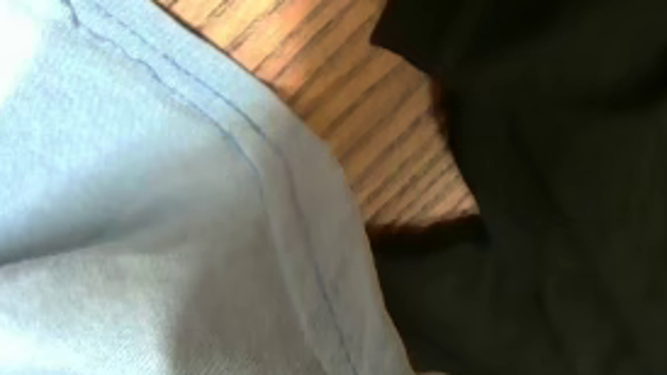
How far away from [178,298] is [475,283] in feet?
0.246

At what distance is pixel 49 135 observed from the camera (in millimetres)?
190

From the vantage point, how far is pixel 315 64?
0.645 ft

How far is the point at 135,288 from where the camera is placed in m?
0.191

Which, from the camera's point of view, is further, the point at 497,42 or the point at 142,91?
the point at 142,91

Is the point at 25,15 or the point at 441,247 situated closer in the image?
the point at 25,15

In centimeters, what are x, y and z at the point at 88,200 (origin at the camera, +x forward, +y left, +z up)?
(19.3, 5.7, -0.3)

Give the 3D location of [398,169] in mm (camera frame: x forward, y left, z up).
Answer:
(206, -17, 5)

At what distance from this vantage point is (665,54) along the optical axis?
6.87 inches

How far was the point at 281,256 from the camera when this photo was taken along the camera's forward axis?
0.606 ft

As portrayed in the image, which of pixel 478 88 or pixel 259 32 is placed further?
pixel 259 32

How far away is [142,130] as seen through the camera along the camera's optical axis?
0.191 meters

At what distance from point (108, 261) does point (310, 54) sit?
0.226ft

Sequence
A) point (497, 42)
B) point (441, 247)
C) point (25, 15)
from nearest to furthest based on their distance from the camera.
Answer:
1. point (497, 42)
2. point (25, 15)
3. point (441, 247)

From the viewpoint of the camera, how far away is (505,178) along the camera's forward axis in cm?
19.3

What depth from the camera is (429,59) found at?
0.556ft

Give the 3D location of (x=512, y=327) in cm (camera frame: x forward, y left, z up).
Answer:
(20.8, -4.8, -3.7)

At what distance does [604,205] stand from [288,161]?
0.079m

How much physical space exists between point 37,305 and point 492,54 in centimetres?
12.0

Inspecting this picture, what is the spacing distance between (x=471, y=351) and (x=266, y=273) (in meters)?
0.063

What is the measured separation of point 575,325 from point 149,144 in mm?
118

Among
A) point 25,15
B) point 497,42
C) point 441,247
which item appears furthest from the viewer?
point 441,247

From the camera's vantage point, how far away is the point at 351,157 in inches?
8.07
